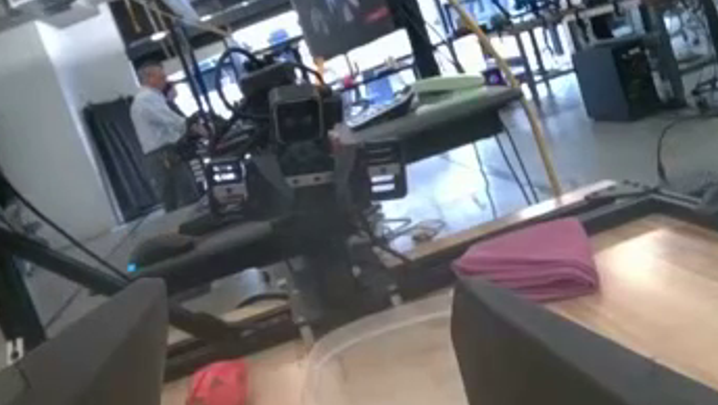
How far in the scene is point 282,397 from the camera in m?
0.64

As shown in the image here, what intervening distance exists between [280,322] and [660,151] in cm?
328.2

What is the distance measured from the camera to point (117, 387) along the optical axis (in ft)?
0.25

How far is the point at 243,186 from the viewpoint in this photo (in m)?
0.62

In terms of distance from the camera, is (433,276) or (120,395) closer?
(120,395)

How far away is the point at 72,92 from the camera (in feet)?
16.00

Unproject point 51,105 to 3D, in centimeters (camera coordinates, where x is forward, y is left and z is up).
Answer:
(483.0, 233.8, 73.8)

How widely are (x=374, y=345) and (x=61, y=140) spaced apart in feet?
15.67

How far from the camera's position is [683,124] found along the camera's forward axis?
4.08 metres

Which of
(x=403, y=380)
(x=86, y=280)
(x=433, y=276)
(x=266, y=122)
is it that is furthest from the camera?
(x=433, y=276)

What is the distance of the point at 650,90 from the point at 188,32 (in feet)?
9.99

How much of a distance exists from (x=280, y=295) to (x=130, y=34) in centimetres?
458.0

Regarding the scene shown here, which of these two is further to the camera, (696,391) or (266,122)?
(266,122)

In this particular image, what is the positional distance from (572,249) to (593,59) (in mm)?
4087

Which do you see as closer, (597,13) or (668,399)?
(668,399)

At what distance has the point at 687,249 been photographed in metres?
0.70

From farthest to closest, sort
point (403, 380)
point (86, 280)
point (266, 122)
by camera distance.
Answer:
point (86, 280) → point (266, 122) → point (403, 380)

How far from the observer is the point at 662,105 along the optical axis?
436.7cm

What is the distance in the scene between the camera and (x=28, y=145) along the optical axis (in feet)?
15.68

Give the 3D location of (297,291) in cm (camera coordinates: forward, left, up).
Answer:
(81.4, 7.7, -10.6)

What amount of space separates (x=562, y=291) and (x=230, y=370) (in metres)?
0.33

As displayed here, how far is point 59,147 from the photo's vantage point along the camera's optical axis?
4.85 metres

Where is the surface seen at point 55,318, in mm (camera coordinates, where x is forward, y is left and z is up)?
(789, 374, -143)
